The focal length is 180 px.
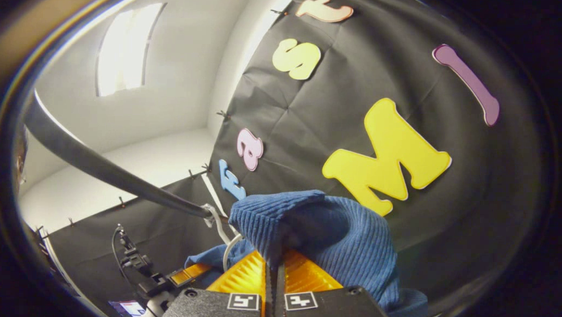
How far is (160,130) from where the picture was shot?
190.7 centimetres

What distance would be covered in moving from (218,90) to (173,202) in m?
2.026

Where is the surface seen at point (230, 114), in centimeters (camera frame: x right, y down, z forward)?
(-31.7, -32.4, 103.8)

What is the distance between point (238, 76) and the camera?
4.912 ft

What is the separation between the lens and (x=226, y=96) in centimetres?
170.9

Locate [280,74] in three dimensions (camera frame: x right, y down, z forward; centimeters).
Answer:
(0.3, -42.9, 70.3)

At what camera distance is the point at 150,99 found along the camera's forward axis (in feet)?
4.790

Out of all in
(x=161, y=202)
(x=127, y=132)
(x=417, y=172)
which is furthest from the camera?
(x=127, y=132)

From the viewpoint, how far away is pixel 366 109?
46.7 centimetres

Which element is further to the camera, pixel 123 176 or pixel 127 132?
pixel 127 132

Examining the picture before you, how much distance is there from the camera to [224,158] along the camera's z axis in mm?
1116

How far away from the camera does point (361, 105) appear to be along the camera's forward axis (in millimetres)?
476

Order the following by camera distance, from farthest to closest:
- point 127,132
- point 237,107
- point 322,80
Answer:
point 127,132, point 237,107, point 322,80

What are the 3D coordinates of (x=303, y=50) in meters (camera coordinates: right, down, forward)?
(0.095, -0.508, 0.584)

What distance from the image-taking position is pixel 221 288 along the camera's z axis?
63 mm

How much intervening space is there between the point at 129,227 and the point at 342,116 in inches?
60.40

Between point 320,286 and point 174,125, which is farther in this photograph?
point 174,125

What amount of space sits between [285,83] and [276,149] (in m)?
0.336

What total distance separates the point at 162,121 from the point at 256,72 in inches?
68.16

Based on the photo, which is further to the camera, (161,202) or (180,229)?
(180,229)

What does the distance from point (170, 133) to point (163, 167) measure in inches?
24.15

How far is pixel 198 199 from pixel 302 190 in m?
0.862

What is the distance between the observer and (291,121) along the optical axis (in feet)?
2.298
